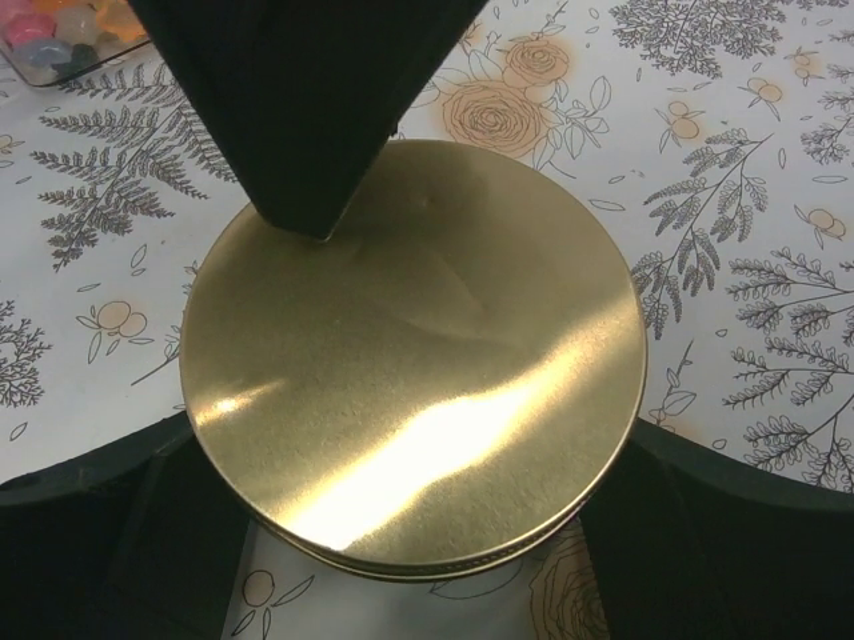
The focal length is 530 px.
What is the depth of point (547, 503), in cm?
7.8
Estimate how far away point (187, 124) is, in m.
0.197
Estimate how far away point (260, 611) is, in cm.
12.9
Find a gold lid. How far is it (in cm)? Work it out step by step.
Pixel: (414, 387)
Endpoints: (210, 458), (628, 271)
Apparent size = sqrt((628 - 210)^2 + (458 - 271)^2) = 458 px
Actual size: about 7.8 cm
Distance from the camera = focal length * actual size / apparent size = 530 * 7.8 / 458 = 9.0 cm
